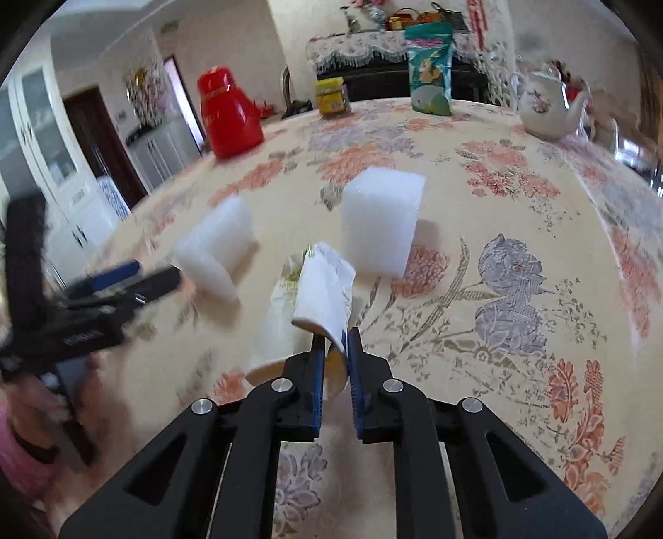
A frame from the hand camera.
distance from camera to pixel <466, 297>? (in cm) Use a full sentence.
The z-distance from the camera to pixel <466, 297> is 16 cm.
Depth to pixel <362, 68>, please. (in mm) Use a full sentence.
The distance from the camera to pixel <362, 68> is 1647 mm.
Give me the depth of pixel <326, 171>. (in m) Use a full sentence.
Relative to the camera, pixel <326, 171> sits at a depth of 0.34 m.
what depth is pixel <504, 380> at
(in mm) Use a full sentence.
Pixel <504, 380> lies at roughly 113 mm from the camera.
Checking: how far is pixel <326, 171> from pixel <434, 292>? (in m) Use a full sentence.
Pixel <326, 171> and pixel <434, 292> are 0.24 m apart.
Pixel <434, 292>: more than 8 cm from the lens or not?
Yes.
